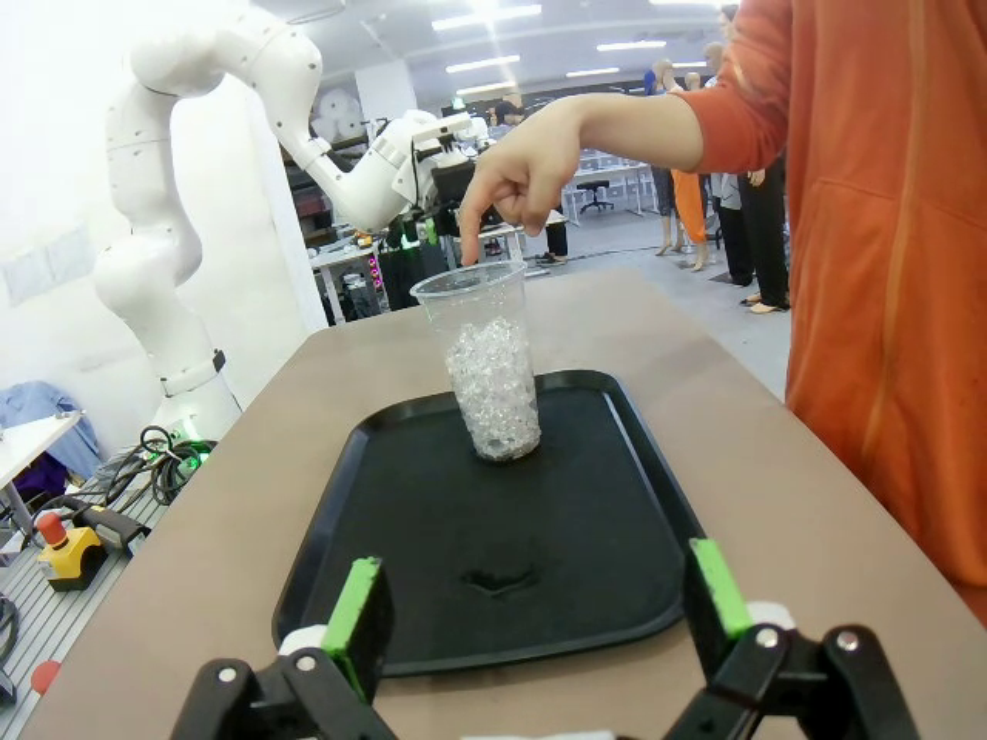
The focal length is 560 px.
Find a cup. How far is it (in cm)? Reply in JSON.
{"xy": [474, 304], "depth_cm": 37.5}
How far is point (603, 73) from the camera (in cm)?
504.0
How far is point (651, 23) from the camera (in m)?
4.776
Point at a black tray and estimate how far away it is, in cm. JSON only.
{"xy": [546, 554], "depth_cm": 32.6}
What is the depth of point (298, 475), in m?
0.495
